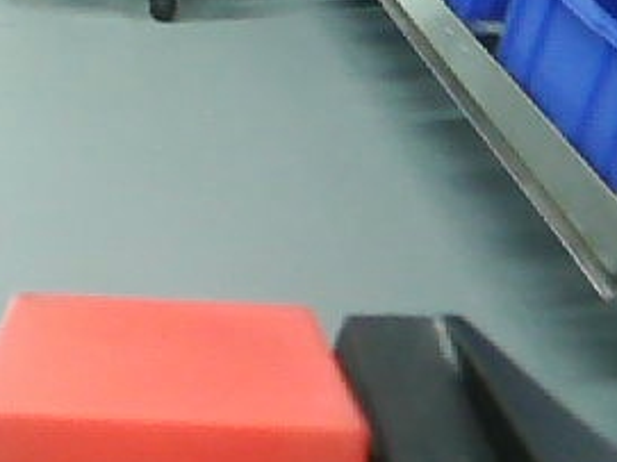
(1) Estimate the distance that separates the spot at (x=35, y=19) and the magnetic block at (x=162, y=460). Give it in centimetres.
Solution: Roughly 241.5 cm.
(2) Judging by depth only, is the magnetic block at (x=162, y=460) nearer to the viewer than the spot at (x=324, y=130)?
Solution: yes
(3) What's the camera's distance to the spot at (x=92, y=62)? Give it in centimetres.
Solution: About 224.9 cm.
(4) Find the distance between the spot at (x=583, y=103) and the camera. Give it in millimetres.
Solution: Maybe 1421 mm.
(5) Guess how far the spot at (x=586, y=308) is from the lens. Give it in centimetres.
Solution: Somewhere near 169.8 cm.
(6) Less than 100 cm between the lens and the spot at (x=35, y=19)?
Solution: no
